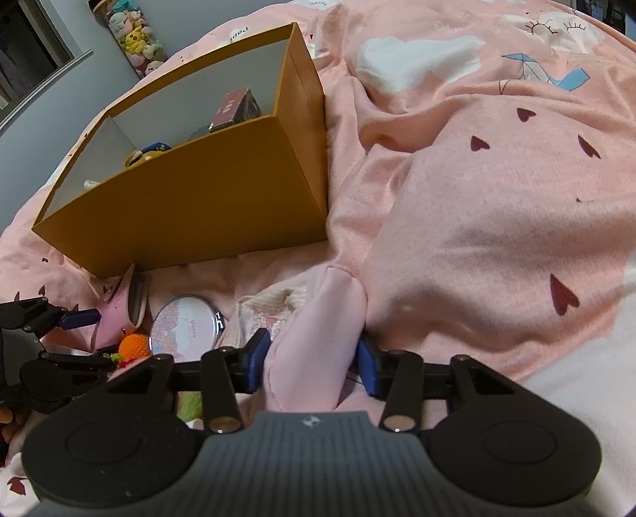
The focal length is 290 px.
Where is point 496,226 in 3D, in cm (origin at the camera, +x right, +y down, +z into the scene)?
(6.6, -1.5, 9.2)

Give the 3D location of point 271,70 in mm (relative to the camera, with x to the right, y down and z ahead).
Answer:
(-48, -231, 293)

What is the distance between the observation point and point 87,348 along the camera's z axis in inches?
10.22

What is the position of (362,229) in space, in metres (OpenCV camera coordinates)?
(0.033, -0.025, 0.195)

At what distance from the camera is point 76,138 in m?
1.22

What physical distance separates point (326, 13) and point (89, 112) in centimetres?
179.2

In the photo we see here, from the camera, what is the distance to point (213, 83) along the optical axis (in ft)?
0.99

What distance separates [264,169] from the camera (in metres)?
0.17

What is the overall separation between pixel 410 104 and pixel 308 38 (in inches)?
14.43

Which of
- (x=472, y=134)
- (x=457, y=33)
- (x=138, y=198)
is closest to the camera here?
(x=472, y=134)

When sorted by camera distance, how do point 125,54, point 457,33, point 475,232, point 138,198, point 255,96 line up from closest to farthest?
point 475,232
point 138,198
point 457,33
point 255,96
point 125,54

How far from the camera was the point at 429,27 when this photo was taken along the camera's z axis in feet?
0.77

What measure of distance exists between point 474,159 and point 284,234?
0.15m

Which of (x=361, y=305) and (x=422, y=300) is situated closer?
(x=422, y=300)

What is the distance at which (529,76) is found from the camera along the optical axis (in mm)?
180

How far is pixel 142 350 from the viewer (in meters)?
0.23

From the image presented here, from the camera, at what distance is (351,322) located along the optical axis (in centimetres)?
12.4

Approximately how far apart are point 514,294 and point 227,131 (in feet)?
0.50

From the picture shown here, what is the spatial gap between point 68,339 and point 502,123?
1.369 ft

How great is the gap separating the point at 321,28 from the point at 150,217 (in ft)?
1.26

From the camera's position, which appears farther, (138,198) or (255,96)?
(255,96)

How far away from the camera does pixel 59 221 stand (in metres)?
0.20

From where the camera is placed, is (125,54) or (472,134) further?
(125,54)
